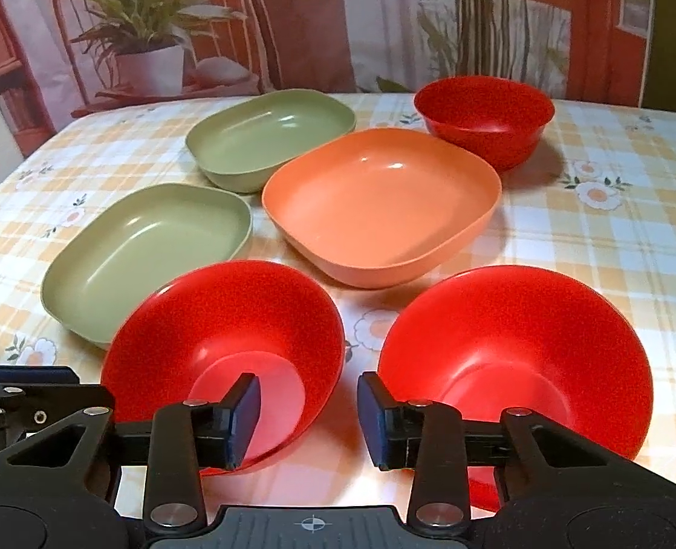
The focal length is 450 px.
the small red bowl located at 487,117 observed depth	38.6 cm.
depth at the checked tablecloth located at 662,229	27.9 cm.
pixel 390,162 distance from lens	35.6 cm.
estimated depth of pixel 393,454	9.6 cm.
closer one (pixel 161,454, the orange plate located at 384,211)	Pixel 161,454.
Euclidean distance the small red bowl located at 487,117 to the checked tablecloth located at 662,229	18.9 cm.
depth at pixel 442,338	21.0 cm.
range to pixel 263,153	41.1 cm.
